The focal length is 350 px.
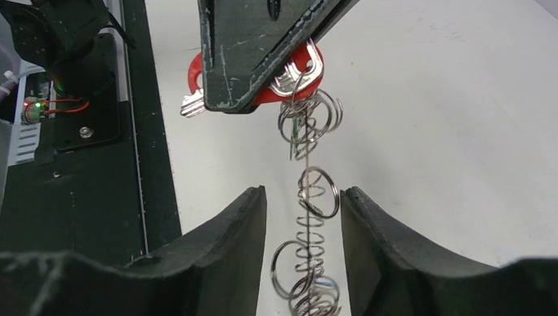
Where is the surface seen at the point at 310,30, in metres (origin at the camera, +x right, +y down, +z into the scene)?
(0.011, -0.042, 0.115)

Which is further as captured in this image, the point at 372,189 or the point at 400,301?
the point at 372,189

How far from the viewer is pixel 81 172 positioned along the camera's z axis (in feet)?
1.310

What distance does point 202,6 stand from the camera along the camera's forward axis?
112 millimetres

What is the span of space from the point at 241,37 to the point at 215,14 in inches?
0.43

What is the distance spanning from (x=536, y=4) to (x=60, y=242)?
2.759 ft

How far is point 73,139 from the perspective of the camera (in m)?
0.417

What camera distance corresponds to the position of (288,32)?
113mm

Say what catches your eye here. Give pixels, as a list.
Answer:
- red tag [194, 74]

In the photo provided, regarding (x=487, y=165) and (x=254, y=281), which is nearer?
(x=254, y=281)

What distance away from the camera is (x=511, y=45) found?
55.6 centimetres

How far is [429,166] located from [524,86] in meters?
0.240

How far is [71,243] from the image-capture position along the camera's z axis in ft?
1.172

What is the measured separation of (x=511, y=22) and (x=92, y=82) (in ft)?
2.221

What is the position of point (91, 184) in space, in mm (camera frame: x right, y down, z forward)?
(-200, 29, 392)

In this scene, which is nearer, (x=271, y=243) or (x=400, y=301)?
(x=400, y=301)

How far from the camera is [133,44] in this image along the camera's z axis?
49.8 cm

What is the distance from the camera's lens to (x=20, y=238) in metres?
0.358
